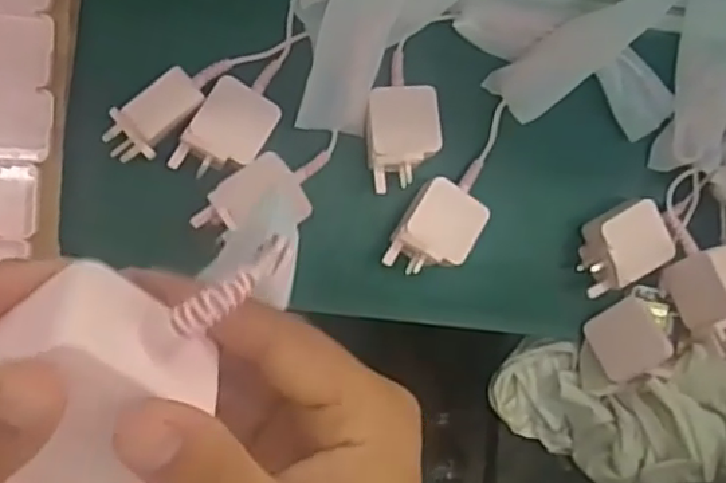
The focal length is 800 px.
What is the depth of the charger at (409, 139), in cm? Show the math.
Edges: (404, 85), (404, 188)
Real span ≈ 9.0 cm
Span in the image = 188 − 85 = 103 px
Depth = focal length × real span / span in the image = 800 × 9.0 / 103 = 69.9 cm
